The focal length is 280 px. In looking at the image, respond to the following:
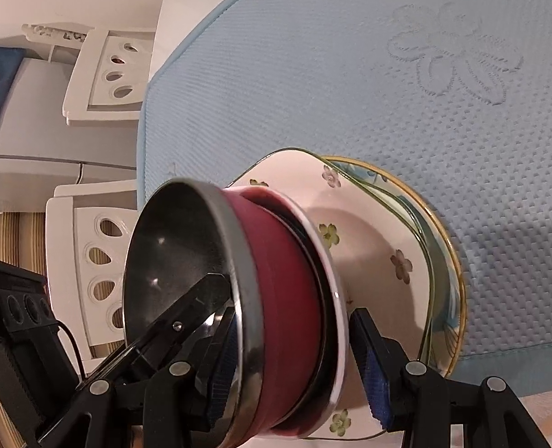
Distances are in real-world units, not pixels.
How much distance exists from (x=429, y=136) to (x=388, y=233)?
0.083 meters

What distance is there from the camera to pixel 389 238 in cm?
12.8

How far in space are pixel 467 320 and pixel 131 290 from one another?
212 mm

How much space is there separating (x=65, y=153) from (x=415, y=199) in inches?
41.57

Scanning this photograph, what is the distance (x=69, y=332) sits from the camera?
168mm

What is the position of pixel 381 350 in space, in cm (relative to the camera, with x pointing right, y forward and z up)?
(3.6, 8.3, -4.3)

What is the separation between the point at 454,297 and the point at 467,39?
175mm

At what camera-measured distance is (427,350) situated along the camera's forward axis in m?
0.115

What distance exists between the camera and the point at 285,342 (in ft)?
0.293

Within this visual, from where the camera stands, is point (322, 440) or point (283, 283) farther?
point (322, 440)

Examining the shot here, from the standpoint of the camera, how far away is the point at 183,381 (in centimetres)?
7.0

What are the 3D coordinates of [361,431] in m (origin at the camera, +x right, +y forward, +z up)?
(0.049, 0.124, -0.120)

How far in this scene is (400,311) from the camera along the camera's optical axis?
124mm

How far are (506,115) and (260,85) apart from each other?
216 mm

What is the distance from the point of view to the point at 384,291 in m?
0.131

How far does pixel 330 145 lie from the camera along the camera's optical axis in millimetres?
205

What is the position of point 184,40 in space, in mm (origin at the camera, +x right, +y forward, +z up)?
(-149, 367, 299)

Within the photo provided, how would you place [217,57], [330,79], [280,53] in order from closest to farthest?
[330,79] < [280,53] < [217,57]

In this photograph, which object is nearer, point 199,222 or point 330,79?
point 199,222

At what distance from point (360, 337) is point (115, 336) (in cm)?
48.7

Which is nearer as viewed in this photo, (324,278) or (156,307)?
(324,278)

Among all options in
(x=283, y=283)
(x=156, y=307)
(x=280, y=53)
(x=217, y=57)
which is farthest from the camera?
(x=217, y=57)

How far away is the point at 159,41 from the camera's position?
0.485m
